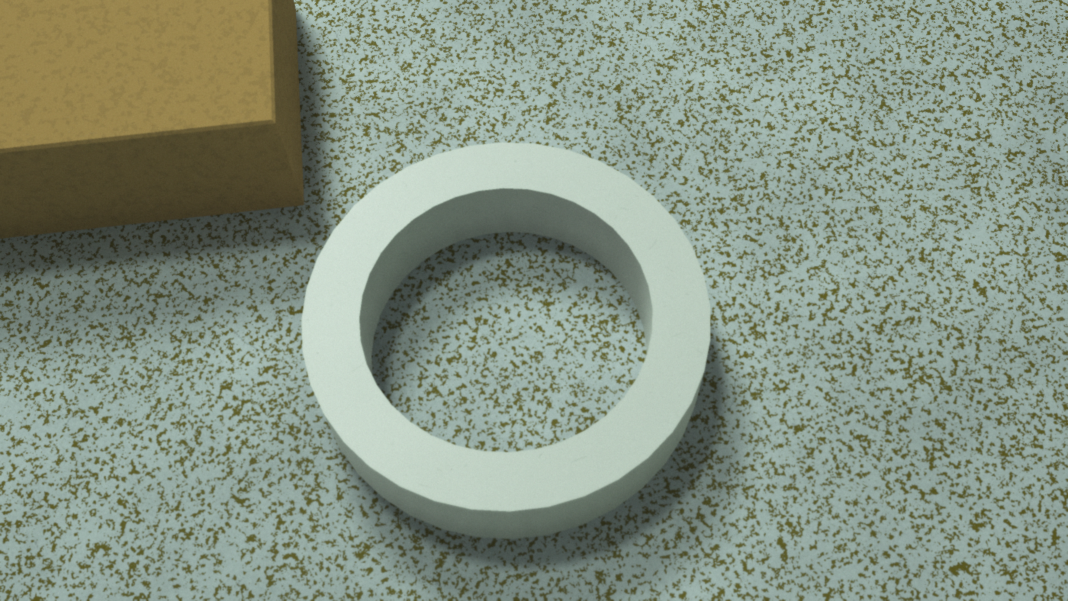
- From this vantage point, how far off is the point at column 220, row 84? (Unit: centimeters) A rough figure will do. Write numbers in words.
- Thirty-three centimetres.
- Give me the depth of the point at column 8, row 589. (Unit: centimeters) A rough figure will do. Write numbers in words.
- Thirty-two centimetres.
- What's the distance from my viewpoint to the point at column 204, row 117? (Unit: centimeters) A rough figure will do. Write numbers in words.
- Thirty-three centimetres.
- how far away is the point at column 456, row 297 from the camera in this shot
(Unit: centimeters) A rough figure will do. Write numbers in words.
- Thirty-five centimetres.
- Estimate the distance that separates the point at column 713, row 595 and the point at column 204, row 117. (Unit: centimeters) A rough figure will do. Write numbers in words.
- Eighteen centimetres.
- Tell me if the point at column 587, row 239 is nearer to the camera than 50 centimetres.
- Yes.
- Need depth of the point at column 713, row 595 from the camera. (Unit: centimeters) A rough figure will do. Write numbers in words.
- Thirty-one centimetres.
